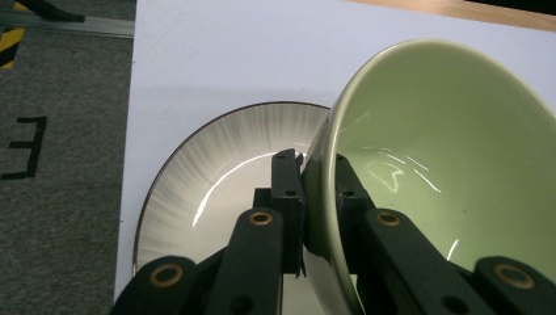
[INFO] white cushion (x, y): No white cushion in view.
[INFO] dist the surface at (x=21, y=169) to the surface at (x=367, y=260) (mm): 975
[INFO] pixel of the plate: (x=210, y=171)
